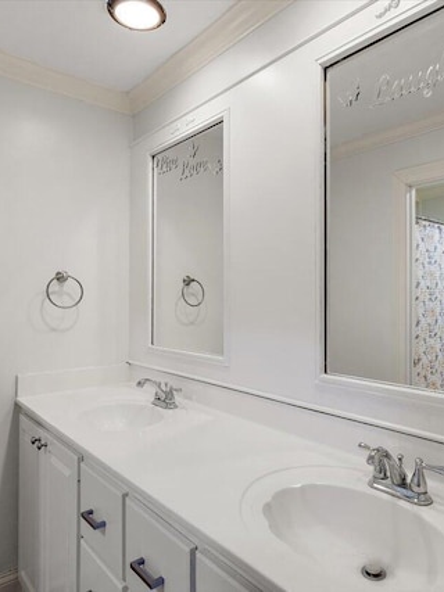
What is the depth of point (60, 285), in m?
2.168
